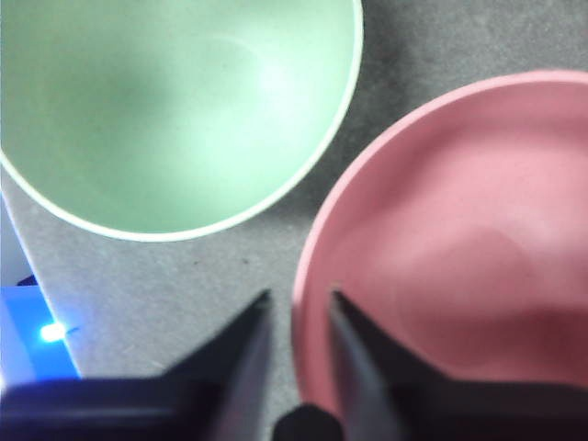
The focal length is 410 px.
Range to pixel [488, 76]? 0.209 meters
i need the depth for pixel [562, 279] 0.191 meters
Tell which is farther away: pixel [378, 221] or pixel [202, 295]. pixel [202, 295]
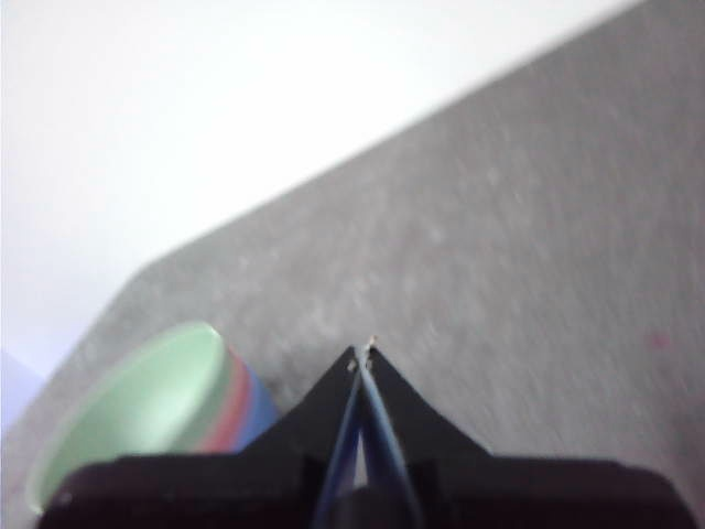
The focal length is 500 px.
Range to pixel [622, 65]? 0.543 meters
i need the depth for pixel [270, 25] 0.743 meters
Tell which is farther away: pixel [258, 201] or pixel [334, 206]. pixel [258, 201]
